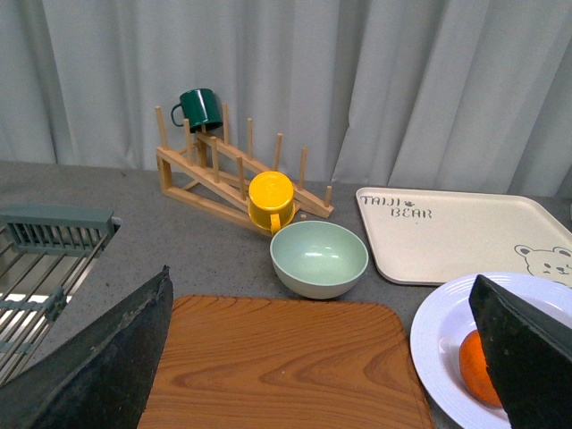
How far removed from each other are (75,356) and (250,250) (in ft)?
1.692

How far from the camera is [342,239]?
1.787 feet

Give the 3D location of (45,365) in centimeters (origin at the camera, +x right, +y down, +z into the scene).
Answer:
(-4.4, 2.7, 6.5)

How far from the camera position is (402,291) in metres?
0.525

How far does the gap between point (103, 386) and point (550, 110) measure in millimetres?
891

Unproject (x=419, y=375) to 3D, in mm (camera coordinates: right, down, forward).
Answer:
(146, 170, 387)

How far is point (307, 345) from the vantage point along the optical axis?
0.423 metres

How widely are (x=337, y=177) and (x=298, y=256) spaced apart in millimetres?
297

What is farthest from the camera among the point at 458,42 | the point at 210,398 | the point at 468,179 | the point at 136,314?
the point at 468,179

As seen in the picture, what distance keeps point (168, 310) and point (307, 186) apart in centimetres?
68.3

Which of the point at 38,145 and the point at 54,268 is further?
the point at 38,145

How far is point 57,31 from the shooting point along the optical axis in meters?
0.631

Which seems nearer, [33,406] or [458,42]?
[33,406]

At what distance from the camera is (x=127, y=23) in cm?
64.7

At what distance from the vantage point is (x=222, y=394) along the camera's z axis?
36.7 cm

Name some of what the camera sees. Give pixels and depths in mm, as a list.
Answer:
- wooden board (286,362): 402 mm
- plate (440,344): 417 mm

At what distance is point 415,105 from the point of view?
2.230ft

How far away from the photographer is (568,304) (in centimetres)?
47.3
